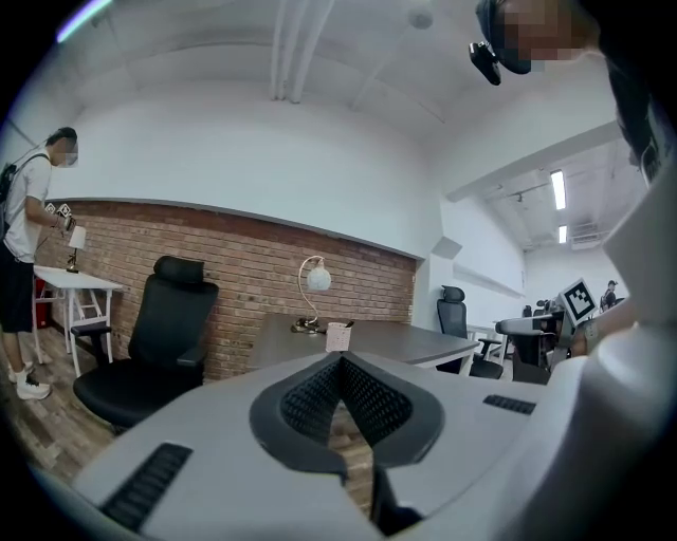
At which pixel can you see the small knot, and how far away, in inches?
I don't see the small knot anywhere in the frame.

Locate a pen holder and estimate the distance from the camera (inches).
(339, 337), 20.8 inches

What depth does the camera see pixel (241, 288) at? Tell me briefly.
Maybe 40.6 inches.

